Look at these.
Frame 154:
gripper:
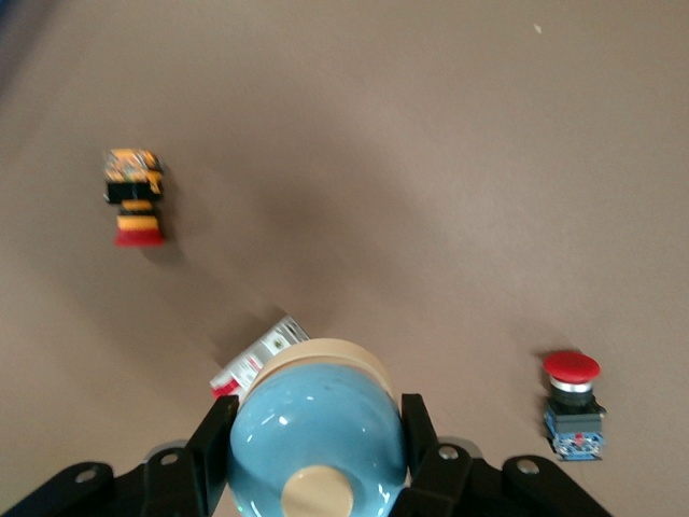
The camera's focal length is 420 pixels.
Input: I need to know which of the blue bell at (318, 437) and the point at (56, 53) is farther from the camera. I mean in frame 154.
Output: point at (56, 53)
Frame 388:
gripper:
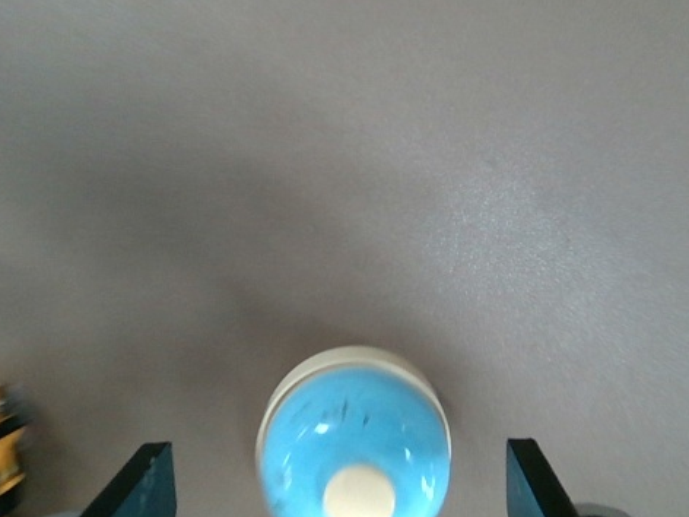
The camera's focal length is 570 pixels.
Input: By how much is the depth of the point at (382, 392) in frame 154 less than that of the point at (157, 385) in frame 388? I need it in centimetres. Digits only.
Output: 5.8
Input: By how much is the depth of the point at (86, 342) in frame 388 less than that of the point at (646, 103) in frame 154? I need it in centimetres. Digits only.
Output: 10.0
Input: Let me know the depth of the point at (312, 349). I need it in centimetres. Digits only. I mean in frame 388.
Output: 19.4
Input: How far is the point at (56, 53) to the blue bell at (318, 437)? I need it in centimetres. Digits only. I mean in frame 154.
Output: 39.6
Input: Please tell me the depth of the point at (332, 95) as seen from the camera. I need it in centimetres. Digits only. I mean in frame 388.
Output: 18.4
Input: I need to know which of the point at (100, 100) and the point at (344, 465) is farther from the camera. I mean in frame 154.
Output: point at (100, 100)
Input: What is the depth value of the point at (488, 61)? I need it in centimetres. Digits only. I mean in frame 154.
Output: 30.3
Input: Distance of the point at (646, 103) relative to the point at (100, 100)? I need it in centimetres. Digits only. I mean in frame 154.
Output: 42.5
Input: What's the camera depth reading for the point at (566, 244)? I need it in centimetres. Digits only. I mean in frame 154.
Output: 31.8
